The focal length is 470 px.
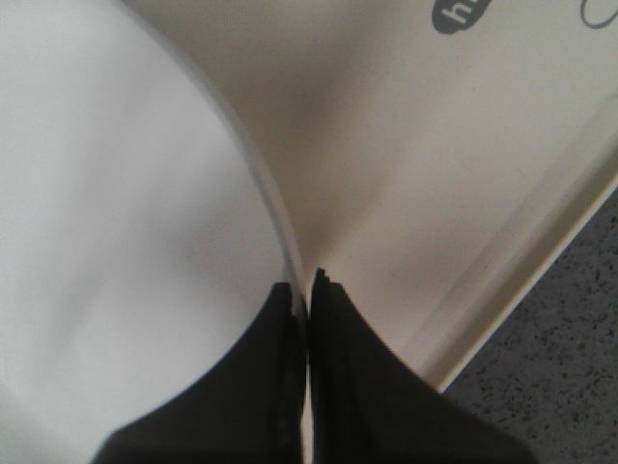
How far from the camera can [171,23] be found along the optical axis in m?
0.195

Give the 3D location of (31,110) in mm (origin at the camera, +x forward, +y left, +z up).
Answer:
(144, 84, 30)

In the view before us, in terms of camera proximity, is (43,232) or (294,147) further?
(294,147)

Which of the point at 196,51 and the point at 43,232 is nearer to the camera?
the point at 43,232

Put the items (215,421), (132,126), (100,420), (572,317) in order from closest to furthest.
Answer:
(215,421)
(132,126)
(100,420)
(572,317)

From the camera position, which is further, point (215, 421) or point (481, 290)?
point (481, 290)

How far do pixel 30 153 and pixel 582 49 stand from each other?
19.4 centimetres

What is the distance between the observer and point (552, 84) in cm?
17.9

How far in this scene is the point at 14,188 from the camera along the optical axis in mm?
151

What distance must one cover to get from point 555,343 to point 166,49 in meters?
0.193

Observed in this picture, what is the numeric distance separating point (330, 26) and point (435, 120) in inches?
2.17

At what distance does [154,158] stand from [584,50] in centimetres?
15.8

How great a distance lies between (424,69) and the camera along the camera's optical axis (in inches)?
7.23

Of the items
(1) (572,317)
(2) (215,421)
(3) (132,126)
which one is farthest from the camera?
(1) (572,317)

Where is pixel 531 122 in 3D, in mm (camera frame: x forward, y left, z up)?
(181, -84, 33)

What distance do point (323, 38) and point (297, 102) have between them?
0.089 feet

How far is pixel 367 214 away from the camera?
0.624ft

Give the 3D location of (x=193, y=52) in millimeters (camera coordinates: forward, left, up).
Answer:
(193, 47, 64)

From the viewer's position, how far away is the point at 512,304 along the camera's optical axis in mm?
185

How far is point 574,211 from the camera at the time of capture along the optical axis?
18.0 centimetres

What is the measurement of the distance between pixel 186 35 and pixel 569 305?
18.5cm

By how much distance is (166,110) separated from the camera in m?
0.138

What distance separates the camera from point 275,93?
191 millimetres
